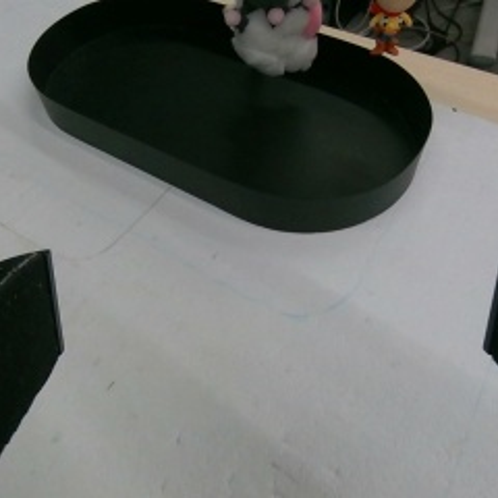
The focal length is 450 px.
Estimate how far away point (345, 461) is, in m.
0.192
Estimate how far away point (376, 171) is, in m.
0.285
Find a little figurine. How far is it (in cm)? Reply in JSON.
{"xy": [274, 25], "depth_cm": 26.9}
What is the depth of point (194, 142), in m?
0.312
